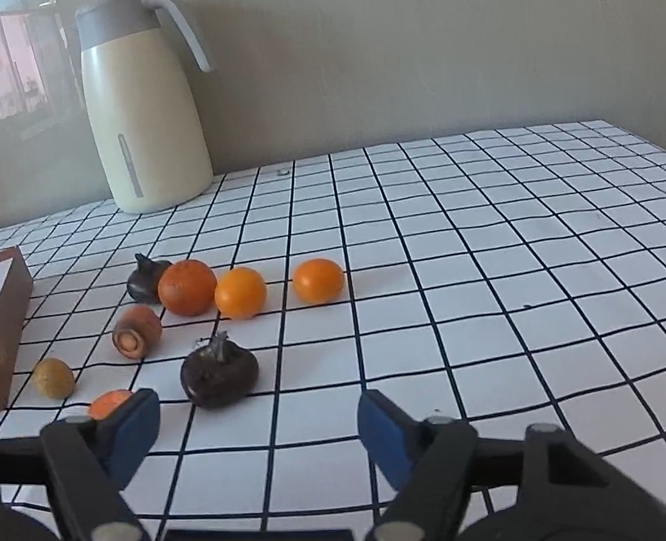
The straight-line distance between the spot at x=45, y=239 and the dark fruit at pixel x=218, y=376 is 44.4 cm.
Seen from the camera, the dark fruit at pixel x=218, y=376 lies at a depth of 24.4 cm.
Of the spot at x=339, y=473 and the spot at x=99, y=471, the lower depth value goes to the spot at x=99, y=471.
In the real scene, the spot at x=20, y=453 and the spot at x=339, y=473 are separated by 15.7 cm, point to point.
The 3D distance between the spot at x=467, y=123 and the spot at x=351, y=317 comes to 44.2 cm.
